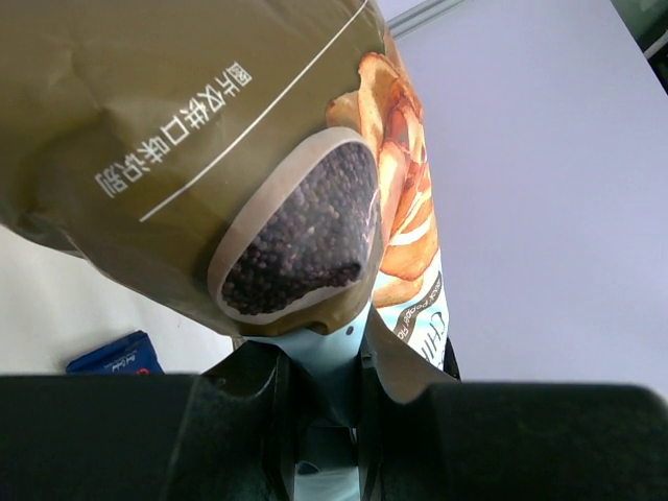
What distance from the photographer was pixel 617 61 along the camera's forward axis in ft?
2.522

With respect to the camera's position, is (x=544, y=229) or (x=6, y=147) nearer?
(x=6, y=147)

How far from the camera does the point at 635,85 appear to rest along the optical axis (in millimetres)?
760

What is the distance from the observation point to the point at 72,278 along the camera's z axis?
49.0cm

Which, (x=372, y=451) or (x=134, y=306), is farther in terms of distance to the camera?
(x=134, y=306)

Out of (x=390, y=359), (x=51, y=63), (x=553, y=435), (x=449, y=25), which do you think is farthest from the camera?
(x=449, y=25)

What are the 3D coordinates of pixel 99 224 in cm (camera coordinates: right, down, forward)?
(-4.2, -0.5, 7.2)

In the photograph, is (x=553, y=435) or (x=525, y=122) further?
(x=525, y=122)

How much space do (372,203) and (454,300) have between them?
0.771 metres

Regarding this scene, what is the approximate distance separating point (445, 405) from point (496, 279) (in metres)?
0.825

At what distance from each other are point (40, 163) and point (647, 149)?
950 mm

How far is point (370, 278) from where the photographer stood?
91mm

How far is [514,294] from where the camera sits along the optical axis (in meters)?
0.795

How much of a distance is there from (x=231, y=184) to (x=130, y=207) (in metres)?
0.017

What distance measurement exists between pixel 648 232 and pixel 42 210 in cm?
92.7

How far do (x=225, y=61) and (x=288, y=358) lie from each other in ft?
0.201

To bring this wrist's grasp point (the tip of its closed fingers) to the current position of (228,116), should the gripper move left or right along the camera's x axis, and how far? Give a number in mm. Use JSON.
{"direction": "left", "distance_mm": 17}

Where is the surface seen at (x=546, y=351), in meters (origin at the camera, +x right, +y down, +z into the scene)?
(0.407, 0.187, 0.780)

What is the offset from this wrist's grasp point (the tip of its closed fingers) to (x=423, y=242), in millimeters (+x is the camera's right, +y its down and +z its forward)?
(34, -24, 0)

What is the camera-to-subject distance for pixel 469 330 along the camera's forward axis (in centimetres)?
81.0

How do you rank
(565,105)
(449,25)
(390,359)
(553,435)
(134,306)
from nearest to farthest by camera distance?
(553,435), (390,359), (134,306), (565,105), (449,25)

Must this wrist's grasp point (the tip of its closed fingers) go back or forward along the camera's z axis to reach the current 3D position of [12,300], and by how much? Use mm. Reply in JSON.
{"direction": "forward", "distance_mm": 257}

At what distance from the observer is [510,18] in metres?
0.814

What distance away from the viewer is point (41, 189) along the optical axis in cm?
7.1

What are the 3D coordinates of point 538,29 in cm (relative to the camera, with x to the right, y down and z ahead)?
(40.3, -44.8, 80.2)

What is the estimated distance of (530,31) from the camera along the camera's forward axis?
2.639 ft

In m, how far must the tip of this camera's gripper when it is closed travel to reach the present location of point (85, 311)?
0.455
